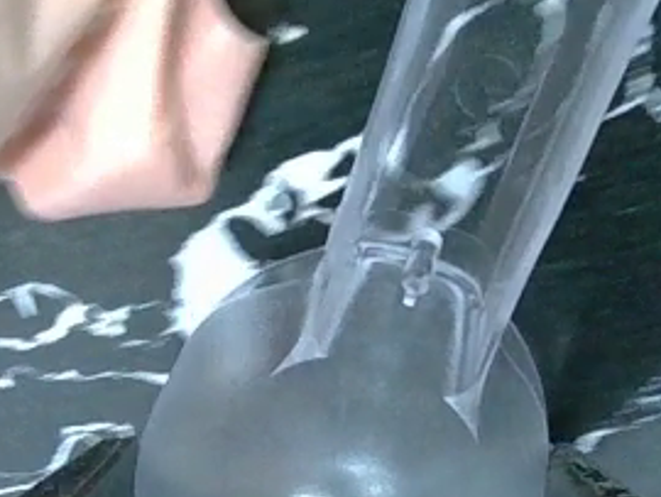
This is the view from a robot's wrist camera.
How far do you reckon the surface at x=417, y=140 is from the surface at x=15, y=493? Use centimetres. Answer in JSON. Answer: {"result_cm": 11.7}
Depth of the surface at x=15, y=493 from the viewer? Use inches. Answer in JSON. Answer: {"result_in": 7.3}
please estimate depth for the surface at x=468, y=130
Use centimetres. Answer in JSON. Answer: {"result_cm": 11.5}
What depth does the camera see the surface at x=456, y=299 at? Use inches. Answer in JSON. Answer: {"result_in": 4.7}
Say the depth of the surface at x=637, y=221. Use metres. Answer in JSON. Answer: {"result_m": 0.126}
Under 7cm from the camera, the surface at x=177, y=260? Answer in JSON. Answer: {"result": false}
